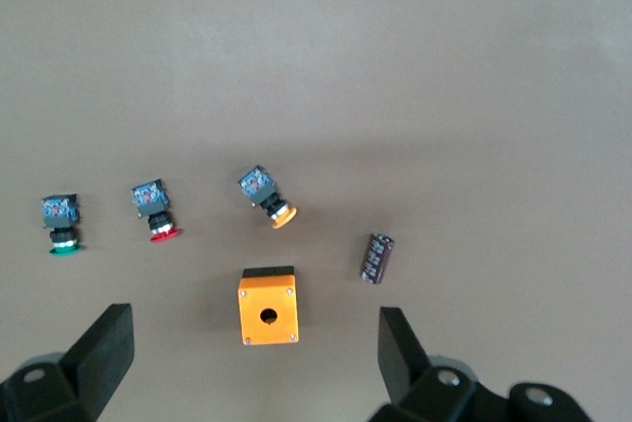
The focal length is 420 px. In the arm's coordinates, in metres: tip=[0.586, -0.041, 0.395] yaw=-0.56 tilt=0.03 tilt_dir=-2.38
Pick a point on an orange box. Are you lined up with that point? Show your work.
Orange box: at (267, 293)
Spot straight below the gripper: (279, 165)
Offset right in the picture ≈ -0.016 m
Offset up in the picture ≈ -0.154 m
Picture right, in the arm's axes = (cos(yaw), sin(yaw)) = (cos(-0.56), sin(-0.56)) = (0.847, -0.531)
Picture up, in the arm's axes = (-sin(yaw), cos(yaw)) = (0.531, 0.847)
Move = offset right × picture right + offset up × picture up = -0.016 × (0.847, -0.531) + (-0.154) × (0.531, 0.847) = (-0.095, -0.122) m
Target = tip + move = (0.586, -0.041) + (-0.095, -0.122) = (0.491, -0.163) m
Length of the move = √((-0.095)² + (-0.122)²) = 0.155 m
Lined up (within 0.02 m)? 0.155 ≥ 0.02, so no
